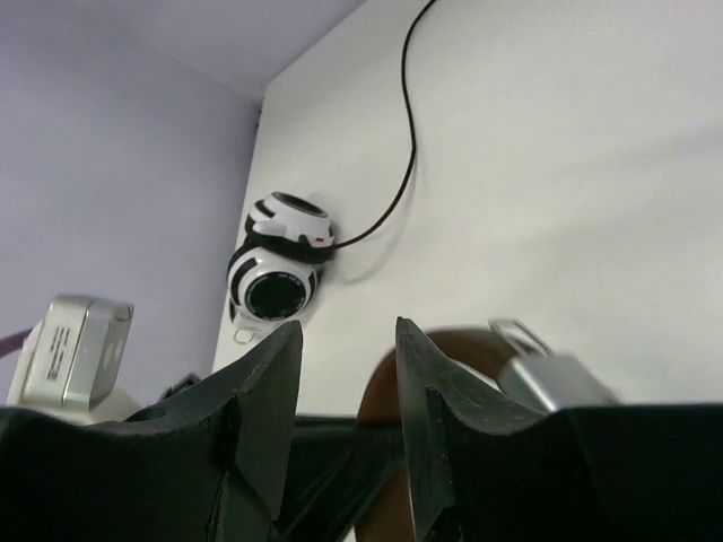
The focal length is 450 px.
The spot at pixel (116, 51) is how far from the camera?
28.4 inches

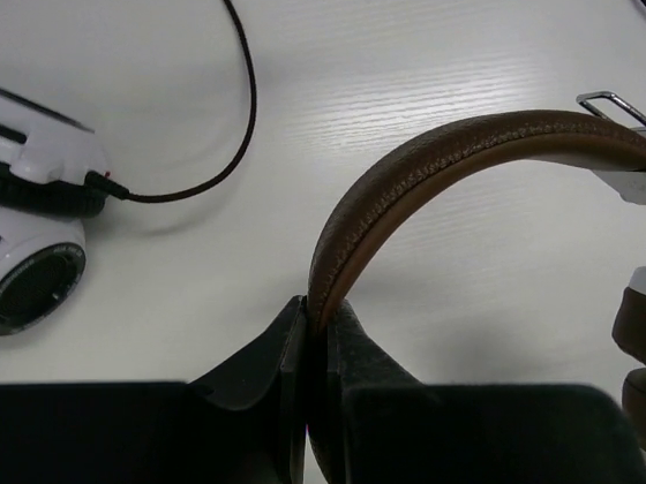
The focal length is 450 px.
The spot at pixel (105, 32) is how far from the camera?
12.4 inches

